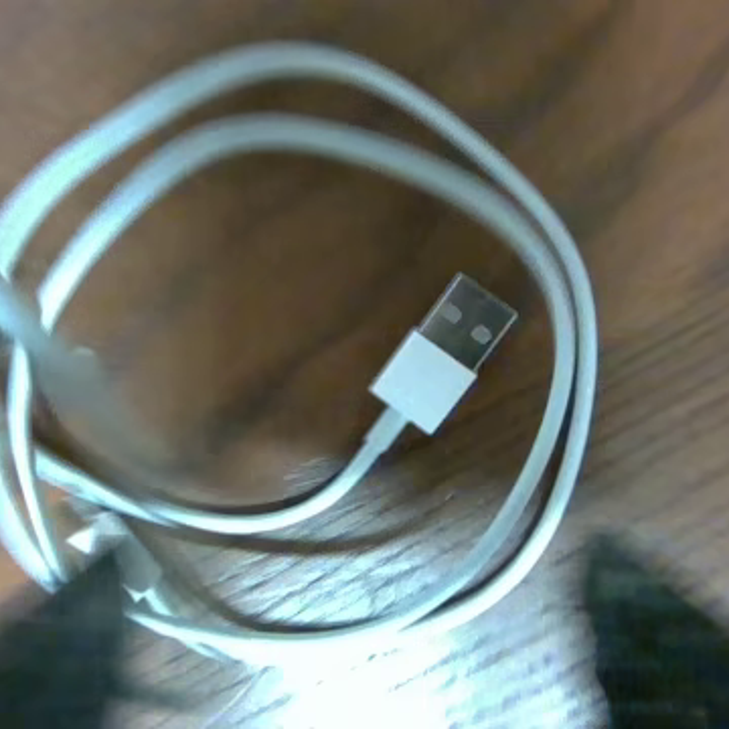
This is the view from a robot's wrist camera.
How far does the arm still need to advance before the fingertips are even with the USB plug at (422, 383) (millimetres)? about 31 millimetres
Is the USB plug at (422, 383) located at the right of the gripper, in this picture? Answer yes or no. yes
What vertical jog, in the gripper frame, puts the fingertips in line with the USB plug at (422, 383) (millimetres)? up: 20 millimetres
